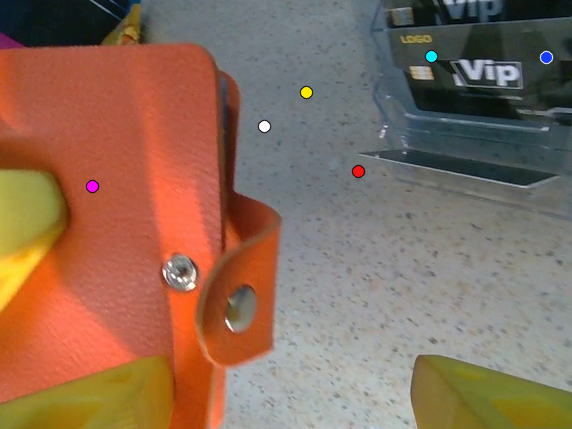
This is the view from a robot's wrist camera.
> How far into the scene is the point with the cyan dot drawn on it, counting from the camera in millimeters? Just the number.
193
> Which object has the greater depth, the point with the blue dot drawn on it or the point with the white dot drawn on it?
point with the white dot drawn on it
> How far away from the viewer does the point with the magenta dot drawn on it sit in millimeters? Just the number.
97
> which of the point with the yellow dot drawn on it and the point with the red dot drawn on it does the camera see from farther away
point with the yellow dot drawn on it
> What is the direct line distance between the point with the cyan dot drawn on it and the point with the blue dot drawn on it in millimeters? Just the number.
49
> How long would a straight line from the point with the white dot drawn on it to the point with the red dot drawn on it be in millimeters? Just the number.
114
